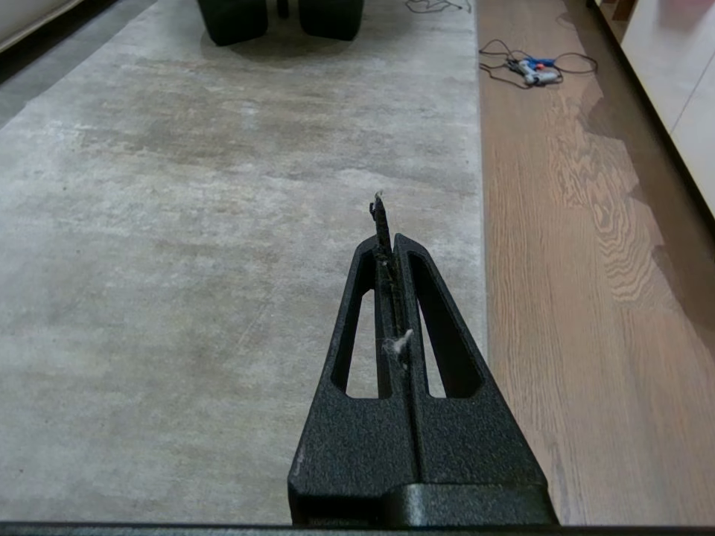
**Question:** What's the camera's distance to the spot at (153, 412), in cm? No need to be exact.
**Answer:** It's about 83 cm away.

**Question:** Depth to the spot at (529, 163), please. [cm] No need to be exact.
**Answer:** Roughly 135 cm from the viewpoint.

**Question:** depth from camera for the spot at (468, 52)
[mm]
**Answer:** Depth: 1825 mm.

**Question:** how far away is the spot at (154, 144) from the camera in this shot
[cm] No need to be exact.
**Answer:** Looks like 137 cm.

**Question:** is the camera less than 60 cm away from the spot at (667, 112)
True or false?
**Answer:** false

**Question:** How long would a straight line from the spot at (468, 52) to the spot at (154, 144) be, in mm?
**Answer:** Best guess: 1182 mm.

